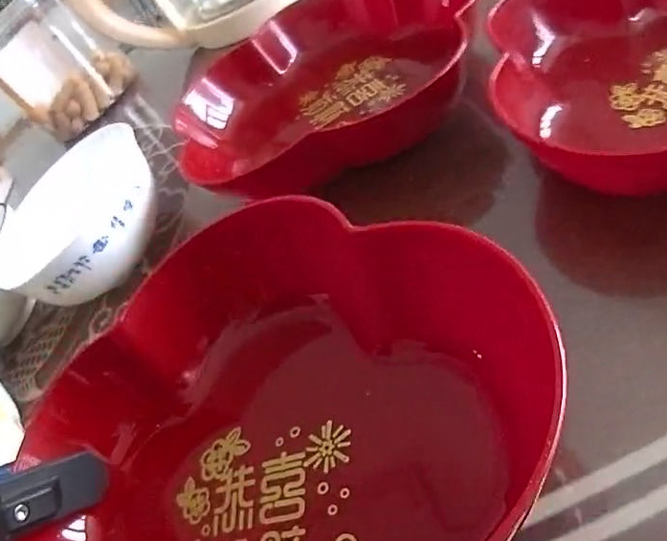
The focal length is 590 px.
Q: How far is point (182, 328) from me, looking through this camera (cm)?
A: 19.4 centimeters.
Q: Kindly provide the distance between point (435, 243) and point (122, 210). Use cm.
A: 20.3 centimeters.
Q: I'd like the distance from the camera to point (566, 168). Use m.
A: 0.193 meters.
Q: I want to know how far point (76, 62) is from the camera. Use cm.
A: 50.9 centimeters.
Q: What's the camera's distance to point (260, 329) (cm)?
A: 19.5 centimeters.
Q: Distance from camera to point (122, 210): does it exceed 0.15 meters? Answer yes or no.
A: Yes.
